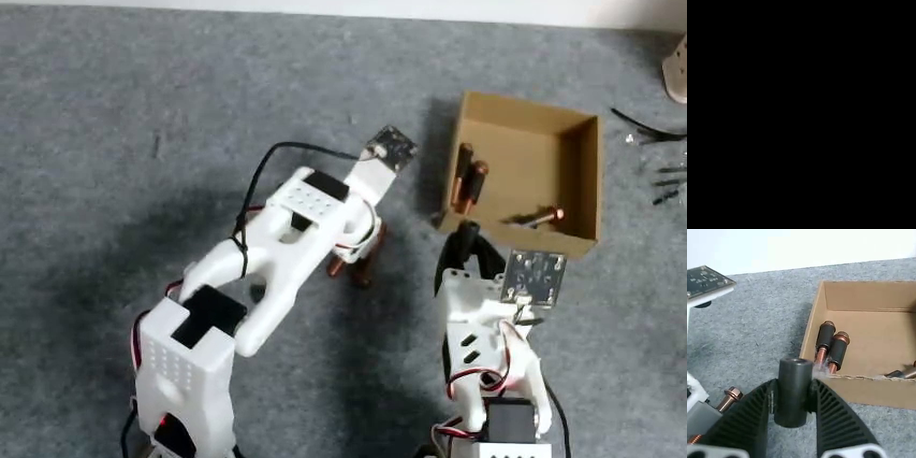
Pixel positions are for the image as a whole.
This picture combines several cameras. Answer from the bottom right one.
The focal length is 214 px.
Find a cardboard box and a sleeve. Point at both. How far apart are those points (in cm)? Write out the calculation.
Cardboard box: pixel (874, 393), depth ≈ 19.3 cm
Sleeve: pixel (791, 372), depth ≈ 11.8 cm
Offset in the image plane ≈ 7.6 cm
Depth offset = 19.3 - 11.8 = 7.5 cm
Total distance = √(offset in the image plane² + depth offset²) = √(7.6² + 7.5²) = 10.7 cm
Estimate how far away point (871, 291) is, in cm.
28.6
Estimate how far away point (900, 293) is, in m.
0.282
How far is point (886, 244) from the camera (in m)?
0.407
